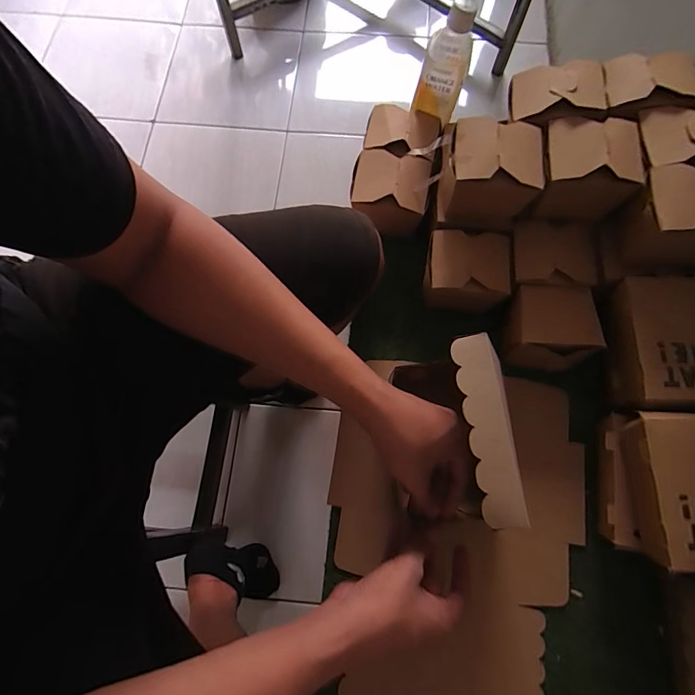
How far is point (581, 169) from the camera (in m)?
0.425
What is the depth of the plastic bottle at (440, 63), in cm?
51.7
